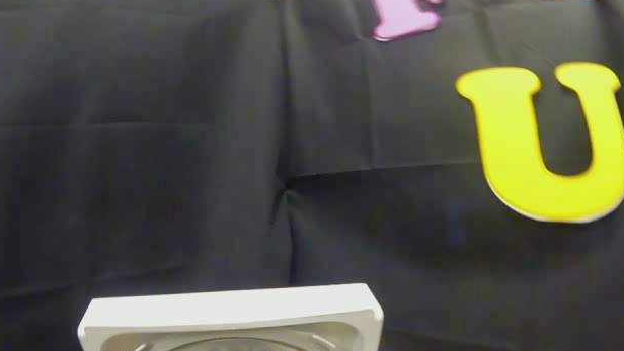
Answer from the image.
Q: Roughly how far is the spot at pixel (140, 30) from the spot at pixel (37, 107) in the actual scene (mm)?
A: 318
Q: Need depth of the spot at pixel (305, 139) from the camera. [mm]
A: 766
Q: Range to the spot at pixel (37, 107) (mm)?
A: 456
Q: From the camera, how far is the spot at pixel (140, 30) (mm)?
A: 628
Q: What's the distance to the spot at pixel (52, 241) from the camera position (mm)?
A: 450
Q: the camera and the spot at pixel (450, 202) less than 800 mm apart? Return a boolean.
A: True
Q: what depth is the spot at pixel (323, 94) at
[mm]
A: 760
